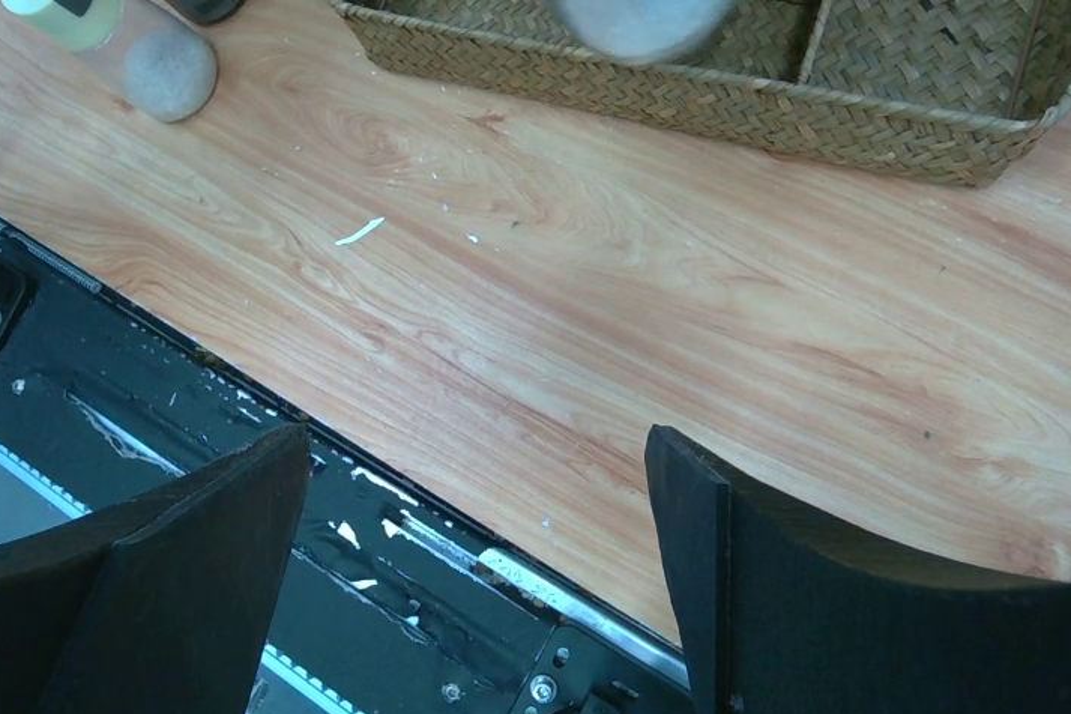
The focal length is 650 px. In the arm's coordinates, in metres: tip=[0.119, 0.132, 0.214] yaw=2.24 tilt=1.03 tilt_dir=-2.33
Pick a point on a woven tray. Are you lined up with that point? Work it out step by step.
Woven tray: at (954, 81)
Going straight down, the gripper lands at: (577, 446)
Offset right in the image ≈ 0.192 m
Offset up in the image ≈ 0.182 m
Image right, in the arm's axes = (cos(yaw), sin(yaw)) = (cos(2.24), sin(2.24)) = (-0.620, 0.784)
Image up, in the arm's axes = (-sin(yaw), cos(yaw)) = (-0.784, -0.620)
Move = offset right × image right + offset up × image up = 0.192 × (-0.620, 0.784) + 0.182 × (-0.784, -0.620) = (-0.262, 0.038) m
Goal = tip + move = (0.119, 0.132) + (-0.262, 0.038) = (-0.143, 0.170) m
Length of the move = √((-0.262)² + 0.038²) = 0.265 m
Lined up (within 0.02 m)? 0.265 ≥ 0.02, so no
